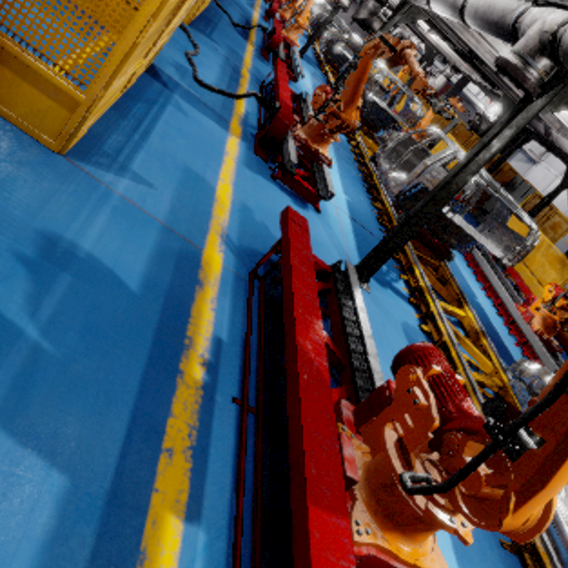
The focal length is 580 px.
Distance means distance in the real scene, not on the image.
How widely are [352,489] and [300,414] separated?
1.66ft

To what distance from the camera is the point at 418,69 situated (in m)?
7.75

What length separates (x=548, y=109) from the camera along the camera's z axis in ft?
20.5

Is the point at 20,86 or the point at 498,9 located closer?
the point at 20,86

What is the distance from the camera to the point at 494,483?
2.69 metres

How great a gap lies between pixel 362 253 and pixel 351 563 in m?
6.01

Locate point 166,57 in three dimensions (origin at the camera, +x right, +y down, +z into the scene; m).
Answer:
(-1.79, -3.49, 8.68)

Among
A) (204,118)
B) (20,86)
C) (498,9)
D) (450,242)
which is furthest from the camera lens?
(450,242)

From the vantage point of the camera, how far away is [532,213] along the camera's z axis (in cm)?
1793

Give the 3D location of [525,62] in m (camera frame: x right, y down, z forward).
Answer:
(2.48, -2.29, 5.77)

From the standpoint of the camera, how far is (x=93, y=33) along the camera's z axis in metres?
4.11

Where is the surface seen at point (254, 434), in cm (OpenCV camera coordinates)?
(-18, 95, 379)

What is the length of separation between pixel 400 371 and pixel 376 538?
847 mm

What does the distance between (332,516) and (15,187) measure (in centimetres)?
289

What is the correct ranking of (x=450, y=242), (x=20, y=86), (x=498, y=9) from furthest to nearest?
(x=450, y=242) > (x=498, y=9) > (x=20, y=86)

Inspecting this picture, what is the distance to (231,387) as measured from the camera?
3967mm

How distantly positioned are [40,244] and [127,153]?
2014 millimetres

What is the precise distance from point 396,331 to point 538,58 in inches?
131

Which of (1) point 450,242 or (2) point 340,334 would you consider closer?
(2) point 340,334

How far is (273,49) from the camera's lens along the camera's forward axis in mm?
15413

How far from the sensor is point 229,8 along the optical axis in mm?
17607

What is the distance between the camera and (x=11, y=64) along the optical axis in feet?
13.8

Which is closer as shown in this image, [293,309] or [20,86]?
[293,309]
